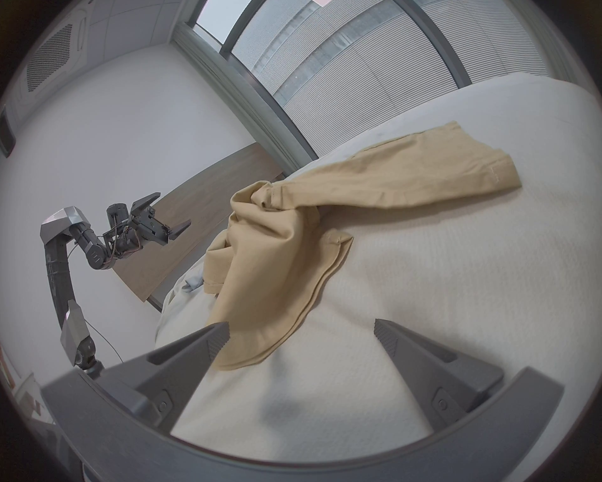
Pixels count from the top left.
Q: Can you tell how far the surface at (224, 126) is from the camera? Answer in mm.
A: approx. 1268 mm
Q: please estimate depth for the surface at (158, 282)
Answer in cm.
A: approx. 77.5 cm
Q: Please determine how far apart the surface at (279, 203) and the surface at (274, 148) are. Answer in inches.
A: approx. 60.2 in
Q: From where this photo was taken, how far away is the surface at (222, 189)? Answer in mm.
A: approx. 1132 mm
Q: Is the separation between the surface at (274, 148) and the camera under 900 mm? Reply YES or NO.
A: NO
